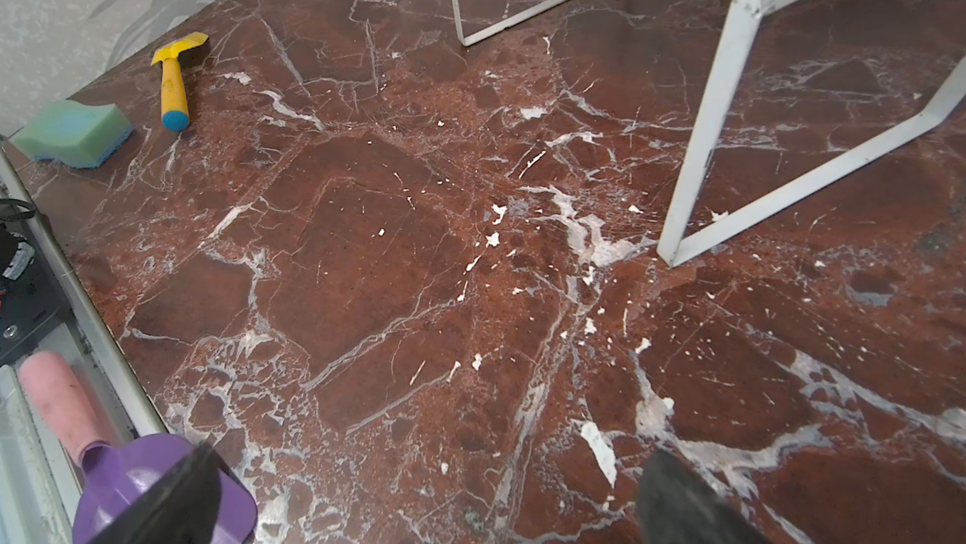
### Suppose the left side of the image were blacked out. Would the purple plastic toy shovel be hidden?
Yes.

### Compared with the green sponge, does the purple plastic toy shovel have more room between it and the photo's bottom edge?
No.

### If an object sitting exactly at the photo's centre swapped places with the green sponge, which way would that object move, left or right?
Left.

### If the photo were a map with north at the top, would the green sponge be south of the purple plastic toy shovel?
No.

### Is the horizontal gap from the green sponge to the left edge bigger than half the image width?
No.

